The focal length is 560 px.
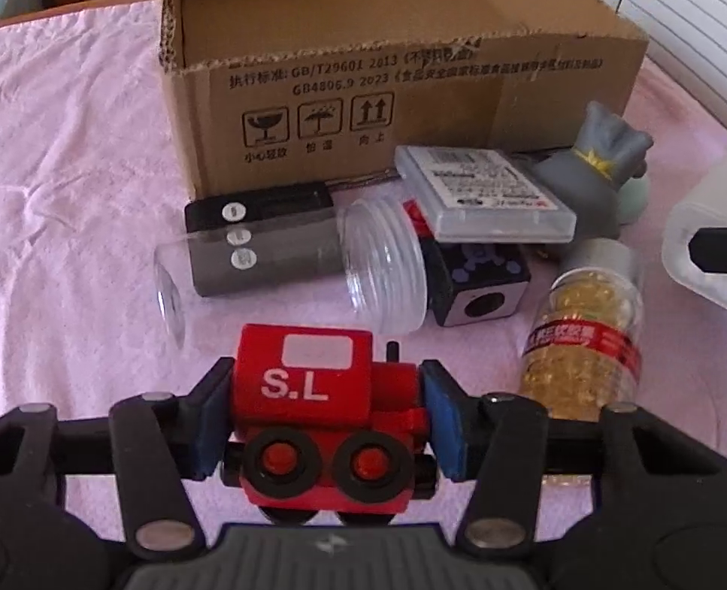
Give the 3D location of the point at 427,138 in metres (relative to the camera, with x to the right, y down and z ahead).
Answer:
(0.032, -0.075, 0.264)

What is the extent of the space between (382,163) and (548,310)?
0.373 ft

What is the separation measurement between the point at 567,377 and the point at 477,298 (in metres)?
0.056

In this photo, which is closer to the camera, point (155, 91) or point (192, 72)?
point (192, 72)

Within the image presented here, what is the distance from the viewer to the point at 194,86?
0.202 m

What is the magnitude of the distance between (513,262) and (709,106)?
51.7cm

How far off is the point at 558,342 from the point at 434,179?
83 millimetres

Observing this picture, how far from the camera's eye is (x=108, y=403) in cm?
19.5

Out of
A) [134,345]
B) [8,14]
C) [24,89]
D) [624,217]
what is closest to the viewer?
[134,345]

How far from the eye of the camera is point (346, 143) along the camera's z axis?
252 mm

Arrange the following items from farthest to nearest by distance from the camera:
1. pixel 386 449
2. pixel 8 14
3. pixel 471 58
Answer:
pixel 8 14 > pixel 471 58 > pixel 386 449

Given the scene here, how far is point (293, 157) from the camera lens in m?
0.248

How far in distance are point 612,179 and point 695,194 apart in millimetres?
40

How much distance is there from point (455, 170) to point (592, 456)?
0.162 m

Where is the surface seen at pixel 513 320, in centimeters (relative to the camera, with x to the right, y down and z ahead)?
(6.4, 1.2, 23.5)

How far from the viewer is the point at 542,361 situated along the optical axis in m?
0.183

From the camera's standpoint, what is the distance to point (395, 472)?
0.120 m

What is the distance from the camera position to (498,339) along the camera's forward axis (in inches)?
9.03

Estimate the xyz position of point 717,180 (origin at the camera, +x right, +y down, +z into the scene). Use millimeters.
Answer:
(162, -47, 214)

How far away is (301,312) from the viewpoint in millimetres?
229

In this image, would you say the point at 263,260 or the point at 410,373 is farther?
the point at 263,260

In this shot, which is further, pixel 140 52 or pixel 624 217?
pixel 140 52

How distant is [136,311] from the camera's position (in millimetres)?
221
